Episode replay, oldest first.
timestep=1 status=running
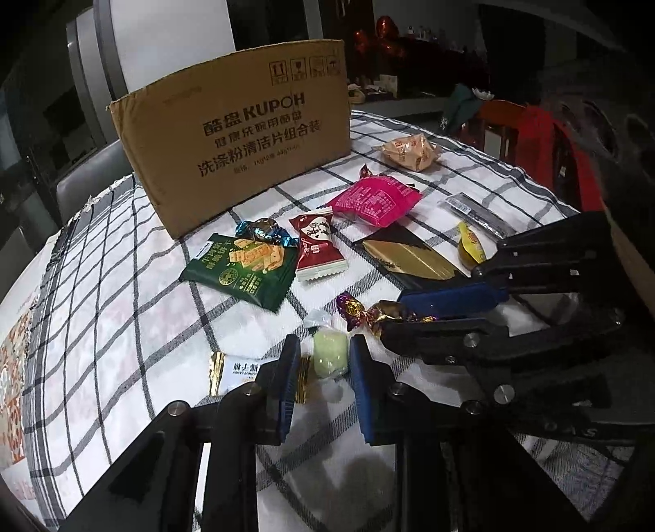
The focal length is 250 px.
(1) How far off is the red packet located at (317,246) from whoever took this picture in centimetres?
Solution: The red packet located at (317,246) sits about 16.1 cm away.
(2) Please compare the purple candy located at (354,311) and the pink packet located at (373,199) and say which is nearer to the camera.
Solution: The purple candy is closest.
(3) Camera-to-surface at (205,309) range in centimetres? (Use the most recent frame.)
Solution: Looks like 16.0 cm.
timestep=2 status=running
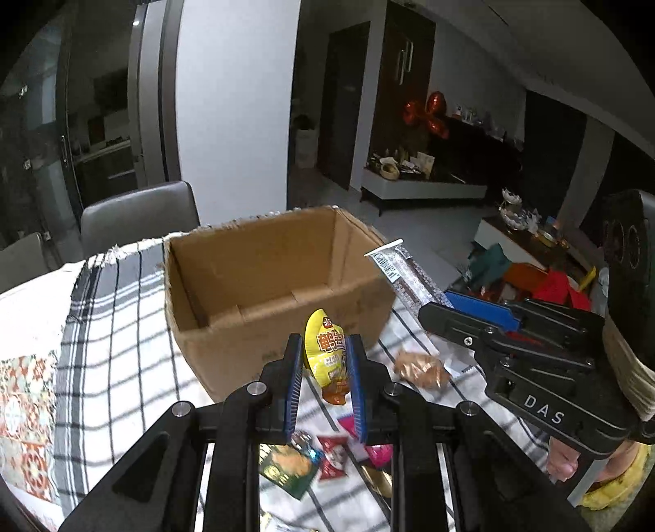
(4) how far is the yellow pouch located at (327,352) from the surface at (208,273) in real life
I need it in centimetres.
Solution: It comes to 24.7 cm.
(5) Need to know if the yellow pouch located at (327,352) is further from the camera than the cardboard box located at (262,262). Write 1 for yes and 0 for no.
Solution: 0
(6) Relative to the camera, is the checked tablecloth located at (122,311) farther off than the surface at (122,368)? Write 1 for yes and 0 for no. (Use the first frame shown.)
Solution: 1
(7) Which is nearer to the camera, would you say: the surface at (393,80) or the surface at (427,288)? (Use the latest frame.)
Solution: The surface at (427,288), I think.
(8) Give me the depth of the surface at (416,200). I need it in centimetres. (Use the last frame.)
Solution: The surface at (416,200) sits about 270.2 cm away.
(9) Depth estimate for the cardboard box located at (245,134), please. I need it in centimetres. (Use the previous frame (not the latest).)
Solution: It's roughly 19.4 cm from the lens.
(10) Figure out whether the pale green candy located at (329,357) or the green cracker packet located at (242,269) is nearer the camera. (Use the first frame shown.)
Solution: Closer: the pale green candy
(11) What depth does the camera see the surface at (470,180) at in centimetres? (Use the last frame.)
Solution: The camera is 278.8 cm from the surface at (470,180).
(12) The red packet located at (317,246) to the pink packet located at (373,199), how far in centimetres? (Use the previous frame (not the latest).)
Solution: Estimated: 5.6 cm.
